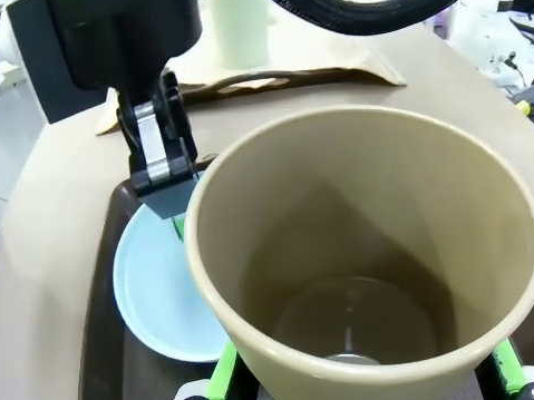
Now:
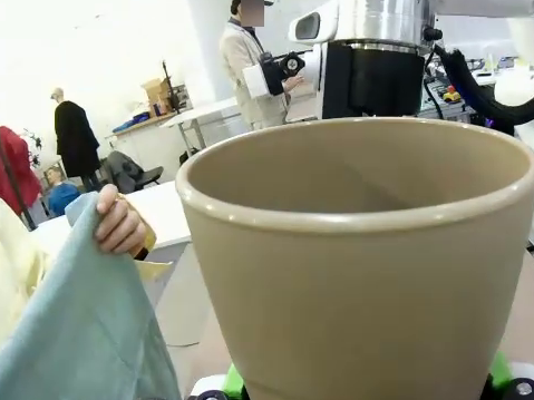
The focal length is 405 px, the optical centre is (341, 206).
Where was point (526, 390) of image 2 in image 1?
on the gripper
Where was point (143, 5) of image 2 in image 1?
out of view
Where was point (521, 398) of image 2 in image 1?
on the gripper
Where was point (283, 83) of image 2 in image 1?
out of view
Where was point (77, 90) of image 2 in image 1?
out of view
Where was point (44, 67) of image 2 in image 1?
out of view
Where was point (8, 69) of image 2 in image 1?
out of view
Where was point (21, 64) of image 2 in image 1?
out of view
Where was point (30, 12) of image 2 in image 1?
out of view
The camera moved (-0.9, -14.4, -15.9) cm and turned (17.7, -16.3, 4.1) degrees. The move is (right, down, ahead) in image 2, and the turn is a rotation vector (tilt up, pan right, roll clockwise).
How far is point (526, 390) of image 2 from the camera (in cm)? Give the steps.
In image 1: it moves with the camera, so can't triangulate
Depth by eye ≈ 8.9 cm
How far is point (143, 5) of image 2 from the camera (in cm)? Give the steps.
In image 1: out of view, so can't triangulate
Depth by eye ≈ 374.1 cm
